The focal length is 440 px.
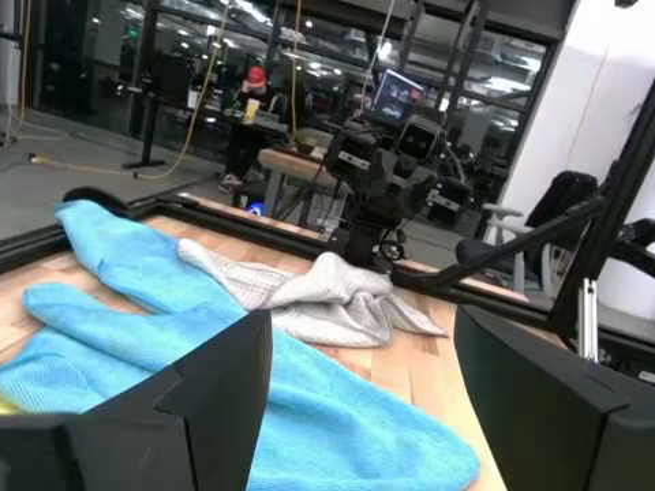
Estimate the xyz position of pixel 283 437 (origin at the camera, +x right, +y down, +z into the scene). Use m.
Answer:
(-0.035, 0.151, 0.345)

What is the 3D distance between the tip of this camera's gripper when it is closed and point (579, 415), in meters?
0.06

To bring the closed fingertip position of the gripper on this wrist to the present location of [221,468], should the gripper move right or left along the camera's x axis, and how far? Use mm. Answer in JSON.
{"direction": "left", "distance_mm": 25}

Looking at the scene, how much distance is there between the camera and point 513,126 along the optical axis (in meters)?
3.86

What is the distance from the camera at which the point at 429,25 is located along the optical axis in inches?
152.99

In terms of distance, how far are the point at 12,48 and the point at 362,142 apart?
13.757 ft

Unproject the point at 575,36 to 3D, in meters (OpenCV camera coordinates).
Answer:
(1.885, -1.597, 3.381)

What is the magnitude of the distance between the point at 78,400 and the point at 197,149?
4.14m

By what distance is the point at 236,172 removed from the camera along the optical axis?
3.75 m

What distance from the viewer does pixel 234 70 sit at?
12.909ft

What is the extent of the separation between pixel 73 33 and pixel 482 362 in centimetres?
521.1

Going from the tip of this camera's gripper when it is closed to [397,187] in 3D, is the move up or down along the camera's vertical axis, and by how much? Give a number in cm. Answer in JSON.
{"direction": "up", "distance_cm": 9.7}

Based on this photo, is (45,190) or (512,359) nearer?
(512,359)

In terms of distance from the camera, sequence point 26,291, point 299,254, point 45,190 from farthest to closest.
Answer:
point 45,190 → point 299,254 → point 26,291

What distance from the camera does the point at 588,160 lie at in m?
3.40

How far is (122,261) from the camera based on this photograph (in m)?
0.53

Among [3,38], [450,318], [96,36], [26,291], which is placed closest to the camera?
[26,291]

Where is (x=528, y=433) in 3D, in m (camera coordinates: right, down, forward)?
(0.034, 0.032, 0.075)

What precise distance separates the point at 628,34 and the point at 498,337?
409.4cm

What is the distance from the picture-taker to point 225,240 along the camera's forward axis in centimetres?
75.2

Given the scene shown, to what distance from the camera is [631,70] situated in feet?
10.57

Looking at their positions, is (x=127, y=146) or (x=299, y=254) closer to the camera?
(x=299, y=254)

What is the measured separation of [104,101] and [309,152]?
3144mm

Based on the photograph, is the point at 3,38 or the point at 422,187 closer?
the point at 422,187

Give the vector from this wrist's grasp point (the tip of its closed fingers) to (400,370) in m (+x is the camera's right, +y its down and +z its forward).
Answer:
(0.073, 0.120, 0.385)

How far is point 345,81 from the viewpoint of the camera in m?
4.00

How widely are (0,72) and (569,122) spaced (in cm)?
456.6
